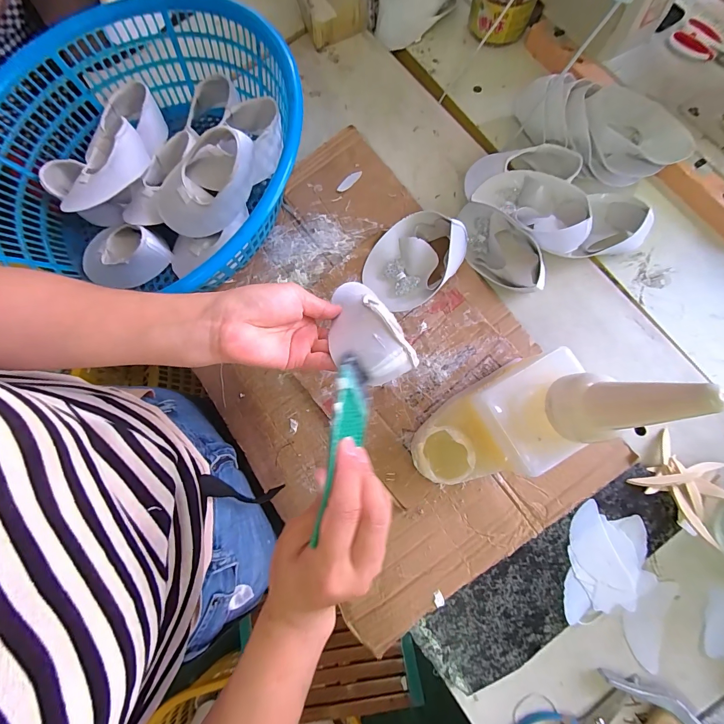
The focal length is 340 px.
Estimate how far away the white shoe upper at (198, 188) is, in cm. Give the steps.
Edges: (249, 136), (173, 230)
Physical size ≈ 17.6 cm
Size in the image = sqrt((249 - 173)^2 + (230 - 136)^2) = 121 px
Distance from the camera = focal length * physical size / size in the image = 340 * 17.6 / 121 = 49.5 cm
